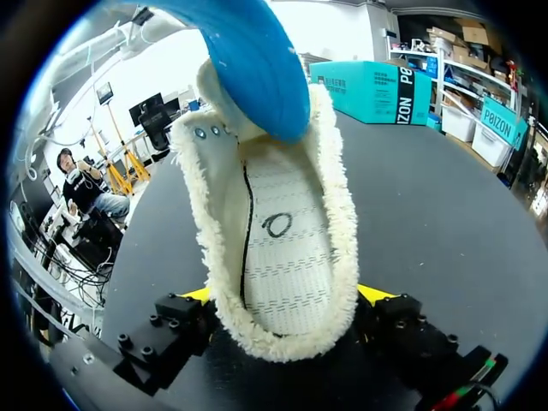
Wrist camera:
Does the spot at (138, 146) or the spot at (161, 104) sit farther from the camera? Tell me briefly.
The spot at (138, 146), by depth.
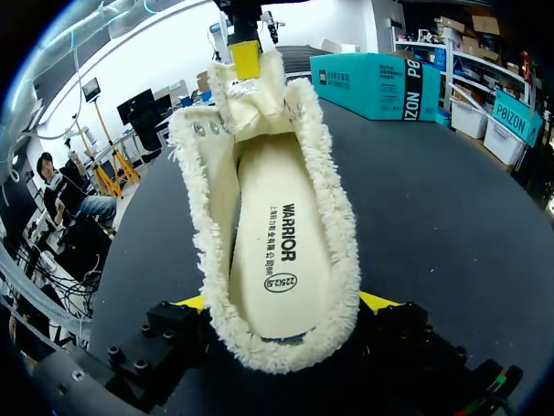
Does the tongue @ (246, 94) or the spot at (418, 163) sit farther from the camera? Tell me briefly.
The spot at (418, 163), by depth.
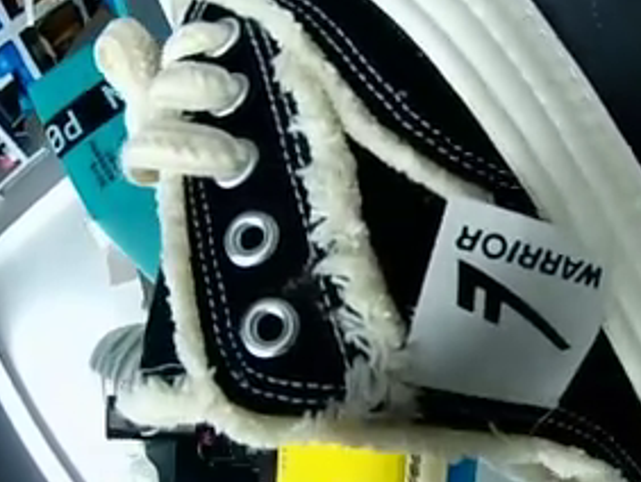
Does the spot at (96, 212) or the spot at (367, 28) sit farther from the camera? Tell me briefly.
The spot at (96, 212), by depth.
